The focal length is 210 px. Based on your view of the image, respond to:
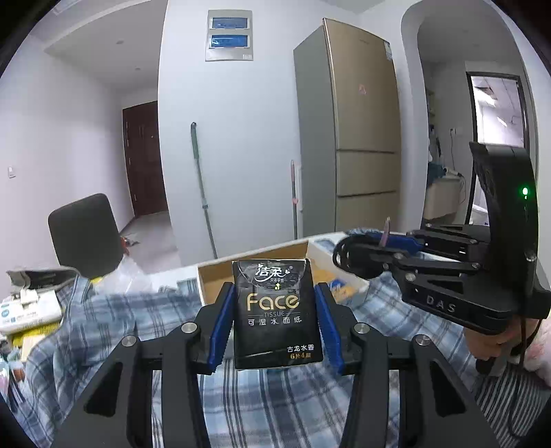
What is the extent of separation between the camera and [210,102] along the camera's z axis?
112.4 centimetres

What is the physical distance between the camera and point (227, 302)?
9.5 centimetres

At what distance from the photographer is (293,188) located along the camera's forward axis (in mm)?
1187

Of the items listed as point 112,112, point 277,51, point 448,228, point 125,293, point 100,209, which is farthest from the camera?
point 112,112

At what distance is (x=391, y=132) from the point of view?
3.433ft

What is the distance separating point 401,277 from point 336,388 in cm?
15.3

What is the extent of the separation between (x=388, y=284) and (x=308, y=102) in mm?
1222

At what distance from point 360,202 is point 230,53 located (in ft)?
4.280

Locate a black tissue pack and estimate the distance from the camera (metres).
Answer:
(277, 315), 0.105 metres

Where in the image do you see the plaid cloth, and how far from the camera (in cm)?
(293, 399), 17.5 cm

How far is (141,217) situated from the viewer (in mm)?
3506

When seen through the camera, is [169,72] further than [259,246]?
No

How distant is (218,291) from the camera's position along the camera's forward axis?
35.8 cm

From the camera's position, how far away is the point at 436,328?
0.743ft

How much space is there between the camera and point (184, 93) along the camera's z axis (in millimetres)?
1044

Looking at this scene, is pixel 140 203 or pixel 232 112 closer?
pixel 232 112

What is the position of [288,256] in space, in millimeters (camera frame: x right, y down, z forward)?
(28, 49, 439)

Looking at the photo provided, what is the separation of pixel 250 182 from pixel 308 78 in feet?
2.627

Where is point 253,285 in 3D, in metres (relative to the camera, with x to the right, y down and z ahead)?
(-0.012, 0.029, 0.112)
